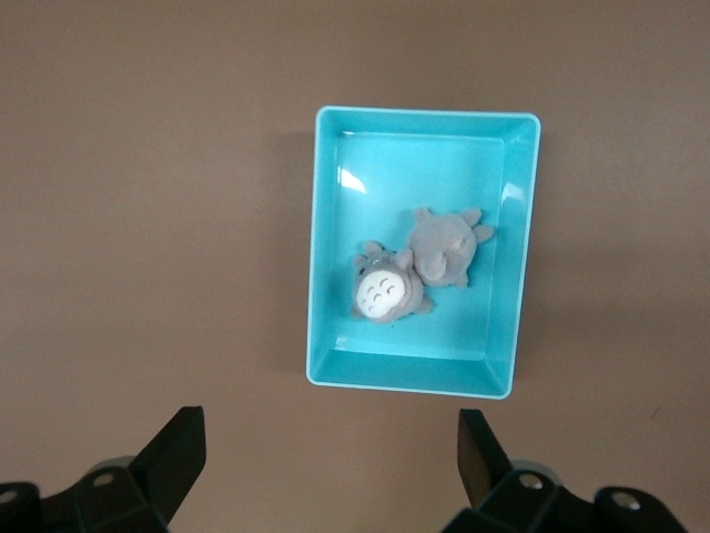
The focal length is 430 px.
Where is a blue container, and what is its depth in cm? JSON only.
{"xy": [388, 163], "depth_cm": 57.3}
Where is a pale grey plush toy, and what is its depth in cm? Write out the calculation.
Location: (445, 241)
Edges: (449, 283), (451, 214)
Apparent size = √((451 − 449)² + (283 − 214)²) = 69 px
Real size ≈ 8.5 cm
Depth = focal length × real size / apparent size = 430 × 8.5 / 69 = 53.0 cm
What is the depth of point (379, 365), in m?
0.573
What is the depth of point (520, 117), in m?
0.456
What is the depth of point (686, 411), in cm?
59.1
